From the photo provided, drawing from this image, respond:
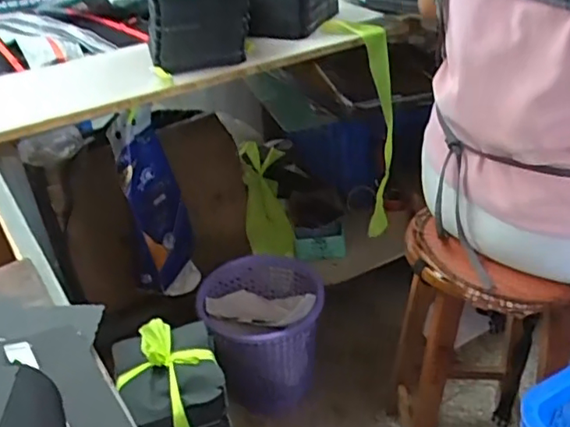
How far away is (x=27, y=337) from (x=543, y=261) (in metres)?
0.639

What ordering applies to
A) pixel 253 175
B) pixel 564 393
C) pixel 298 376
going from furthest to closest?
pixel 253 175 > pixel 298 376 > pixel 564 393

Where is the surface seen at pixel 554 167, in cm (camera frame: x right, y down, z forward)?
(32.7, -5.6, 72.4)

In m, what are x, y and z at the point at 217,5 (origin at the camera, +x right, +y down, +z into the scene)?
(-0.136, -0.423, 1.210)

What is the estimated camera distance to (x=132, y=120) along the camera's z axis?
1358 mm

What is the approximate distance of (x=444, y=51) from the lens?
3.528 ft

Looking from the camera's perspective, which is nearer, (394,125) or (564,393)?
(564,393)

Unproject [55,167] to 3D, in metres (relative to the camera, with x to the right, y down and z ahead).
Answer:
(-0.627, -0.127, 1.630)

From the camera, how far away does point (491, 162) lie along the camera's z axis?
0.799m

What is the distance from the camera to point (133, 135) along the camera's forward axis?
1.368m

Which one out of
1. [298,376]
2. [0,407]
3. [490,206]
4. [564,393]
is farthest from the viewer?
[298,376]

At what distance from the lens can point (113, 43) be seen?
165.0 cm

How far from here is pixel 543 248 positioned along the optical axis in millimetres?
783

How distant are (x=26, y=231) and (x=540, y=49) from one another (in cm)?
65.6

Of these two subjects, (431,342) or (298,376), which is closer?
(431,342)

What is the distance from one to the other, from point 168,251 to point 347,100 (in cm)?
70.1

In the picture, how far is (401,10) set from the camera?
129.1 cm

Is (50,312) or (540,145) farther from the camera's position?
(540,145)

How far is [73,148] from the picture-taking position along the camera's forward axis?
1874mm

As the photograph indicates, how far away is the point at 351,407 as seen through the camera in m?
1.428

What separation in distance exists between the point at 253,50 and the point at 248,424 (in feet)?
2.885

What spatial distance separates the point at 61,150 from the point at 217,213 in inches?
21.07

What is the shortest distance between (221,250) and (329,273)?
0.368m
